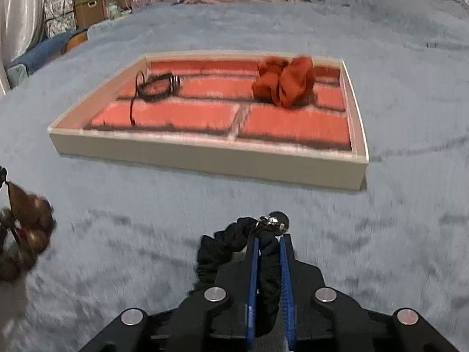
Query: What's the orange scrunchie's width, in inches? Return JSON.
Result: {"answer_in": 2.8}
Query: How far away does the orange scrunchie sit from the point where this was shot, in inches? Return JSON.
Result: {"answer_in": 11.3}
